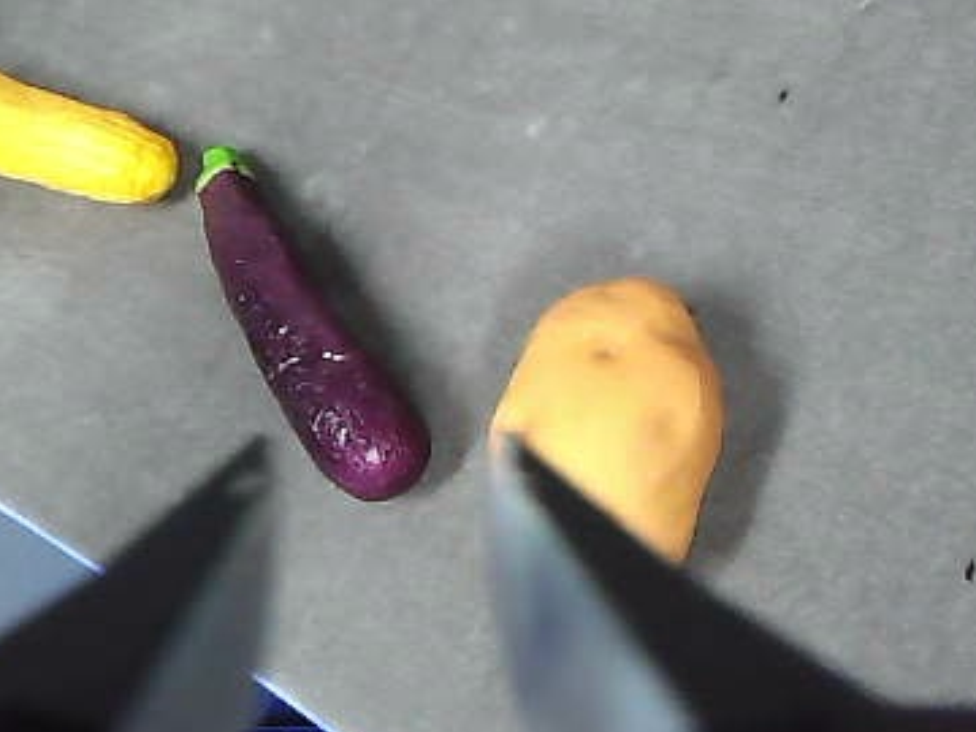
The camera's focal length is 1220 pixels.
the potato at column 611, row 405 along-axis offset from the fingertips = 18.4 cm
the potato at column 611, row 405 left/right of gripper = right
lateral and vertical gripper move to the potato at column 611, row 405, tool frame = 6.3 cm right and 9.6 cm down
